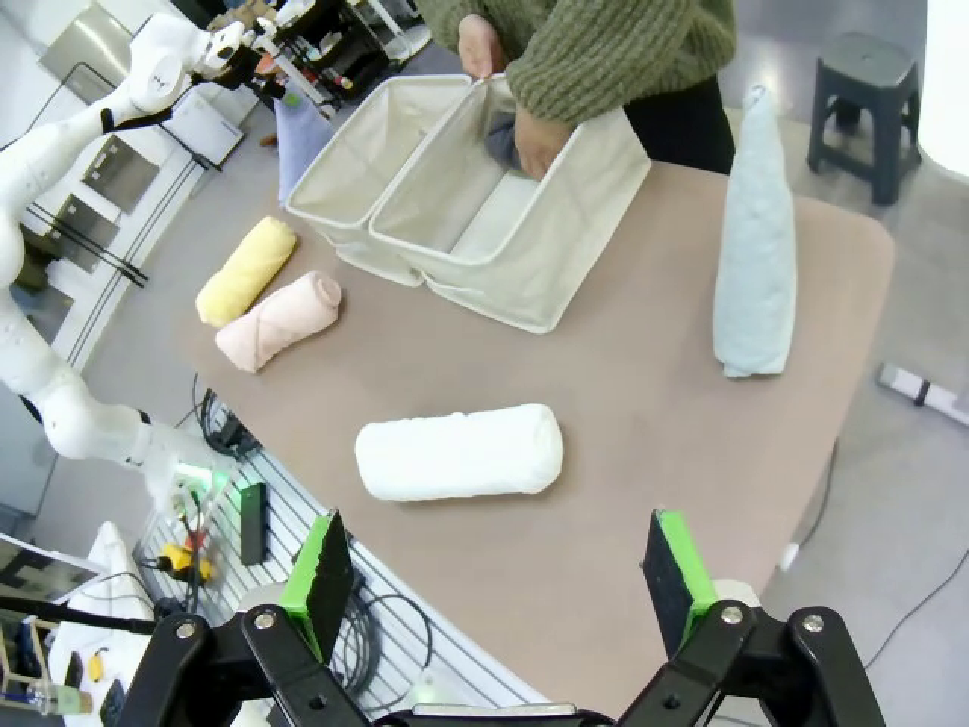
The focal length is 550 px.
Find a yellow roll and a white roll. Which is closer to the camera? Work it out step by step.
Yellow roll: pixel (233, 288), depth ≈ 88.7 cm
White roll: pixel (506, 450), depth ≈ 50.7 cm
Depths: 50.7 < 88.7
Closer: white roll
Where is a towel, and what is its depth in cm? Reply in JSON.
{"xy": [297, 311], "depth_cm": 77.4}
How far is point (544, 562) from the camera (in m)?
0.52
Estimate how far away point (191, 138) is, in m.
3.48
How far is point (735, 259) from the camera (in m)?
0.45
